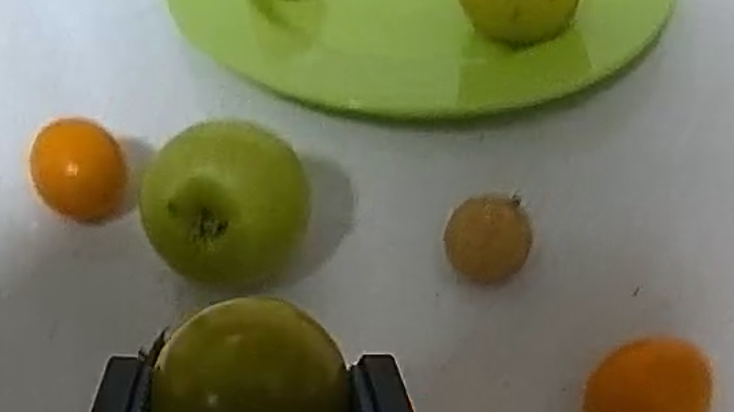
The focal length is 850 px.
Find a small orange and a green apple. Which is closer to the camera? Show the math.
Small orange: at (77, 167), depth ≈ 27.4 cm
Green apple: at (225, 201), depth ≈ 23.5 cm
Comparison: 23.5 < 27.4
Answer: green apple
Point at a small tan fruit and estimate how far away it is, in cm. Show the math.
Location: (488, 236)
Edges: (488, 193), (488, 286)
Apparent size = 286 − 193 = 93 px
Real size ≈ 2.7 cm
Depth = focal length × real size / apparent size = 850 × 2.7 / 93 = 24.7 cm
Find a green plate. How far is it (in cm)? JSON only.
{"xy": [375, 62], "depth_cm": 31.6}
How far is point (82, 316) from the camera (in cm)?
26.1
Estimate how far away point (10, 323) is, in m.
0.263
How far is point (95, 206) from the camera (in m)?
0.278
